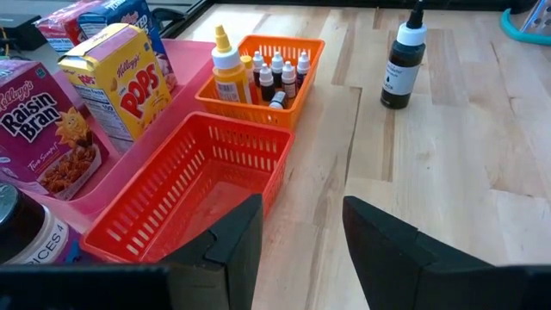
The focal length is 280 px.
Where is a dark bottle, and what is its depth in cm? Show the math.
Location: (408, 46)
Endpoints: (391, 50), (421, 59)
Apparent span = √((421 - 391)² + (59 - 50)²) = 31 px
Actual span ≈ 3.3 cm
Depth = focal length × actual span / apparent span = 280 × 3.3 / 31 = 29.8 cm
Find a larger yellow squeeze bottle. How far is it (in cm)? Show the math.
Location: (228, 70)
Endpoints: (214, 68), (242, 63)
Apparent span = √((242 - 214)² + (68 - 63)²) = 28 px
Actual span ≈ 2.9 cm
Depth = focal length × actual span / apparent span = 280 × 2.9 / 28 = 29.0 cm
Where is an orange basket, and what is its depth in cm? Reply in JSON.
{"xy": [217, 163], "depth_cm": 30.6}
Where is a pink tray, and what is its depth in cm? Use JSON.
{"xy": [79, 210], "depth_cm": 21.0}
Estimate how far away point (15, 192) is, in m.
0.158
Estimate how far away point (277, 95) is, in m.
0.351
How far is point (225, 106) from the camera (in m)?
0.290
